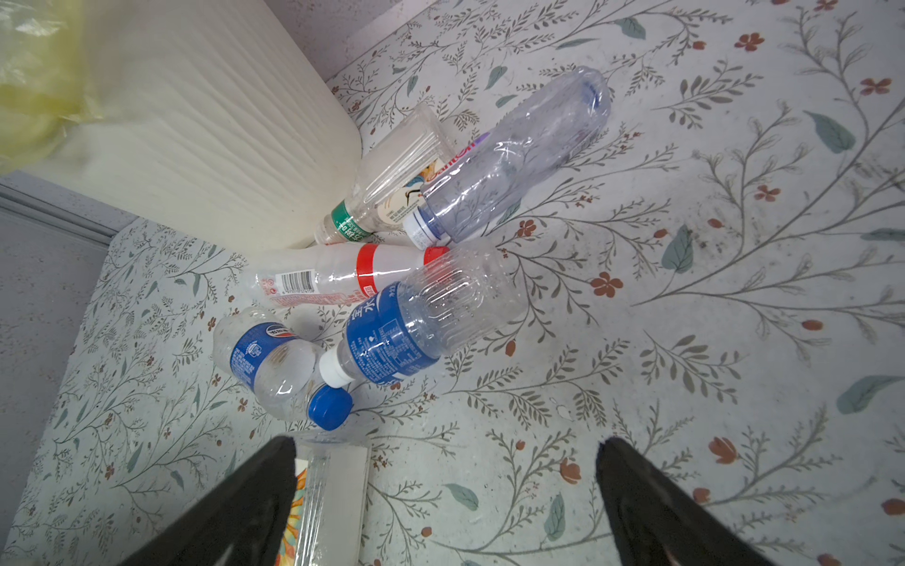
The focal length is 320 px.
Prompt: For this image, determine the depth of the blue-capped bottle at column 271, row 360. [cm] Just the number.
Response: 26.2

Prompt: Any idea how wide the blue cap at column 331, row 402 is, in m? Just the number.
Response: 0.032

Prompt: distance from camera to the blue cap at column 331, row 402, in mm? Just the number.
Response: 246

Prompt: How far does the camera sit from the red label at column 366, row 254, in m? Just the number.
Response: 0.271

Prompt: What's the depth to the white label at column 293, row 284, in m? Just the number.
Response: 0.286

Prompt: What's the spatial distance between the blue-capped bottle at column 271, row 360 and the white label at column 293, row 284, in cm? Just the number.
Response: 6.4

